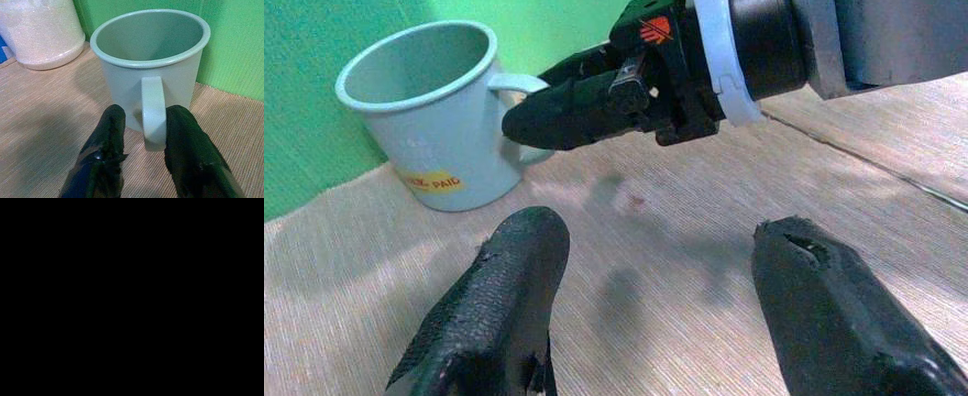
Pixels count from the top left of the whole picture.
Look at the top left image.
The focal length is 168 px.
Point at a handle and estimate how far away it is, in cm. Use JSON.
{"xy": [153, 111], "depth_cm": 8.7}
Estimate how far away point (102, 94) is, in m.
0.204
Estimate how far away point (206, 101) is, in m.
0.180
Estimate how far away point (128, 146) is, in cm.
14.9
